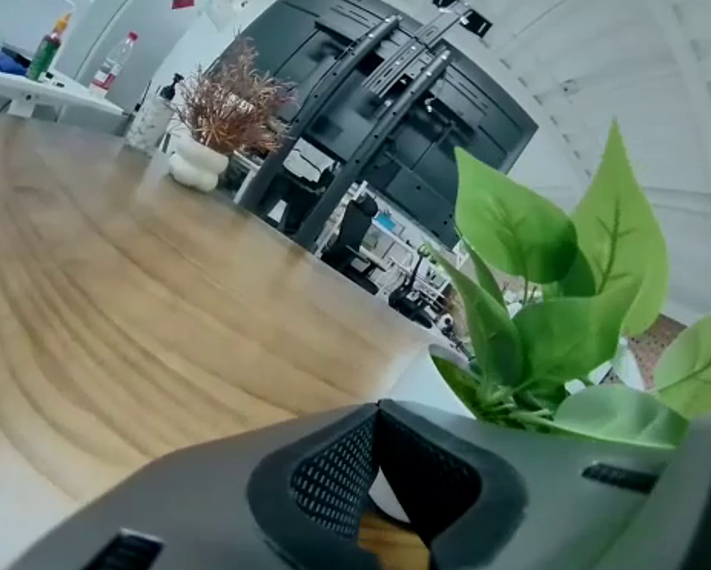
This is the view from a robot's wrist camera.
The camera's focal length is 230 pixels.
Prompt: Let me know the depth of the spot at column 291, row 178.
Response: About 160.1cm.

Prompt: Checking: how far is the spot at column 224, row 337 from the spot at column 291, row 178?
Response: 169.8cm

Prompt: Which has the larger depth value, the spot at column 403, row 301 or the spot at column 363, row 378?
Response: The spot at column 403, row 301 is deeper.

Prompt: Estimate the distance between the camera and the spot at column 258, row 283.
Response: It's 26.1cm away.

Prompt: Tell me how far it is between the spot at column 363, row 378 and the spot at column 403, row 301.
Response: It's about 233.3cm.

Prompt: From where this photo was taken, how far away is the spot at column 266, row 415?
Response: Looks like 12.4cm.

